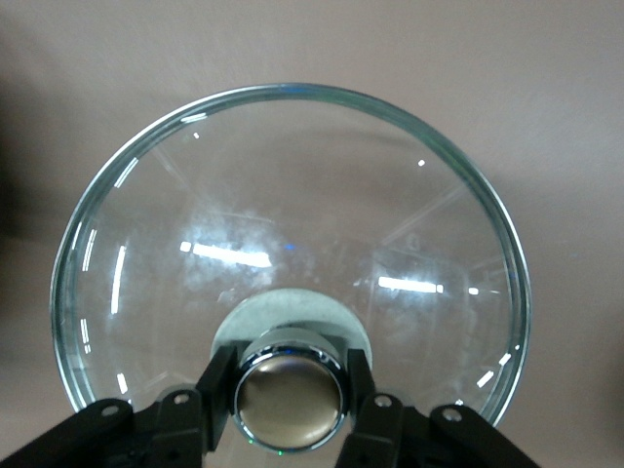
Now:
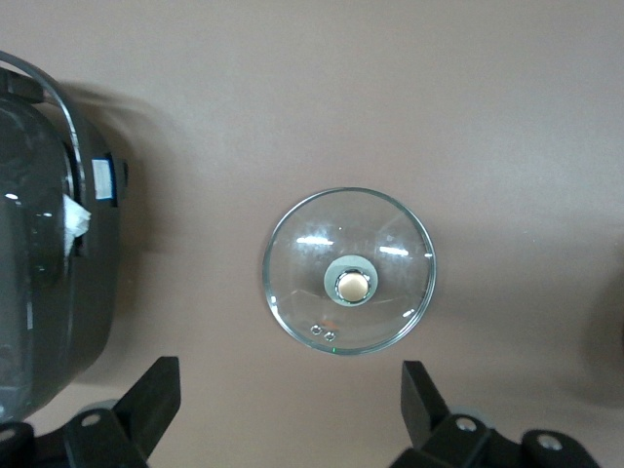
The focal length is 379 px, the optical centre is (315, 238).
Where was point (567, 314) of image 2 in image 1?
[603, 355]
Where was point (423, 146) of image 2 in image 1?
[425, 103]
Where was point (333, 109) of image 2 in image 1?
[288, 34]
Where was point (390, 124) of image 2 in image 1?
[377, 64]
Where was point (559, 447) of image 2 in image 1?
on the gripper
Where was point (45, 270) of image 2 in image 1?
out of view
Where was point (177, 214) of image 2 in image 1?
[51, 184]
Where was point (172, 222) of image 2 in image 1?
[43, 197]
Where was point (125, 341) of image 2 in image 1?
out of view
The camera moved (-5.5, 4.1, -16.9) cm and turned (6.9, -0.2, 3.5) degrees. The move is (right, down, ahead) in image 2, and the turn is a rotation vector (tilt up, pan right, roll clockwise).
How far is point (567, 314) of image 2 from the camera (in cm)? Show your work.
Same point in image 1: (603, 355)
Lens distortion: small
Without the rotation = (603, 355) rotated by (-6.9, 0.2, -3.5) degrees = (626, 388)
Parallax in y = 388 − 314 = 74 px
Pixels from centre = 388 − 238 = 150 px
Depth = (focal length × move down − pixels from centre × move ahead) / parallax = (379 × 4.1 − 150 × (-16.9)) / 74 = (1553.9 − (-2535)) / 74 = 4088.9 / 74 = 55.3 cm
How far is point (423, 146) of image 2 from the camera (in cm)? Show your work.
Same point in image 1: (425, 103)
Lens distortion: small
Without the rotation = (425, 103) rotated by (-6.9, 0.2, -3.5) degrees = (416, 146)
Parallax in x = 416 − 423 = -7 px, too small to triangulate
Estimated depth ≈ 50.8 cm
